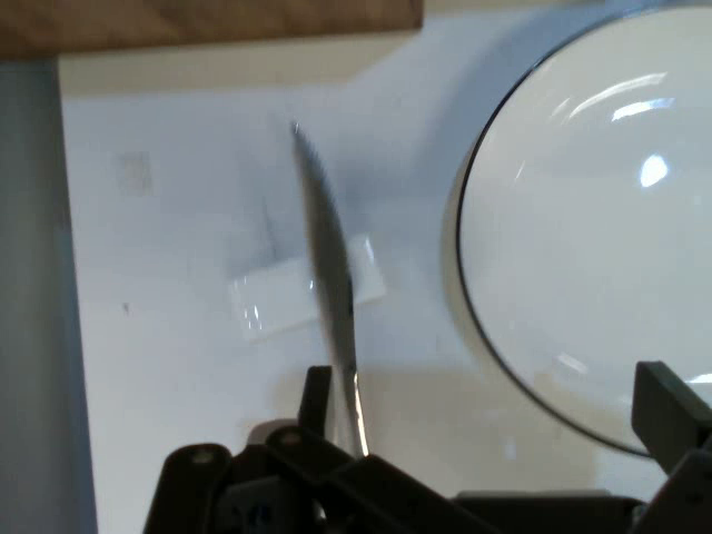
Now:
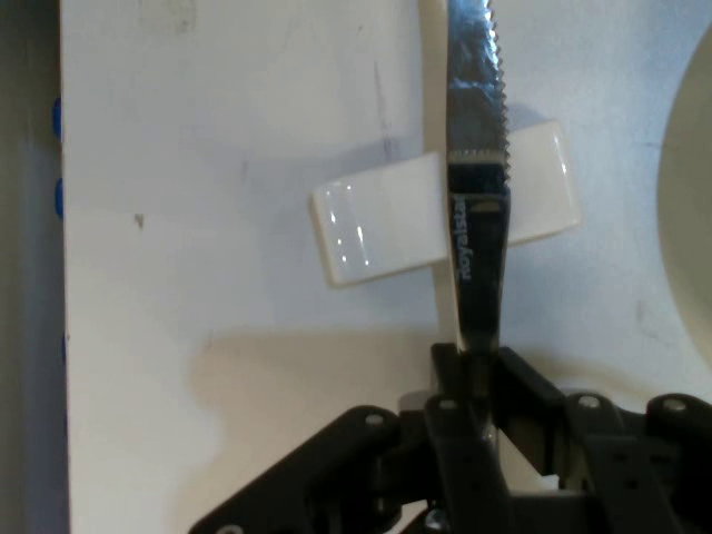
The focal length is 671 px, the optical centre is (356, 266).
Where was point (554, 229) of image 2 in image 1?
[373, 298]
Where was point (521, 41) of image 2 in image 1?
[350, 180]
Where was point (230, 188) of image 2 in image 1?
[181, 283]
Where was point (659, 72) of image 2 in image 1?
[434, 194]
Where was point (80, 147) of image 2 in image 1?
[86, 264]
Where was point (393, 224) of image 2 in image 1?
[277, 301]
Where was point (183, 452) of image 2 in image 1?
[163, 455]
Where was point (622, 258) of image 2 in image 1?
[423, 311]
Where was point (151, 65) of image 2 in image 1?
[127, 209]
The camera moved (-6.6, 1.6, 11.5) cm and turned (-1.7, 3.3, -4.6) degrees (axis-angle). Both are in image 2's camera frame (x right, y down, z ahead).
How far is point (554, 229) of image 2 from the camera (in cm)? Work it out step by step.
Same point in image 1: (373, 298)
Lens distortion: small
Corrected for the turn = (373, 298) rotated by (1.7, -3.3, 4.6) degrees = (333, 278)
Disparity in x = 333 − 554 = -221 px
Pixels from centre = 333 − 356 = -23 px
Depth = (focal length × move right − pixels from centre × move ahead) ÷ disparity = (671 × (-6.6) − (-23) × 11.5) ÷ (-221) = (-4428.6 − (-264.5)) ÷ (-221) = -4164.1 ÷ (-221) = 18.8 cm
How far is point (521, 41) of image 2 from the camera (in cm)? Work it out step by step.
Same point in image 1: (350, 180)
Lens distortion: small
Corrected for the turn = (350, 180) rotated by (1.7, -3.3, 4.6) degrees = (319, 158)
Disparity in x = 319 − 521 = -202 px
Pixels from centre = 319 − 356 = -37 px
Depth = (focal length × move right − pixels from centre × move ahead) ÷ disparity = (671 × (-6.6) − (-37) × 11.5) ÷ (-202) = (-4428.6 − (-425.5)) ÷ (-202) = -4003.1 ÷ (-202) = 19.8 cm
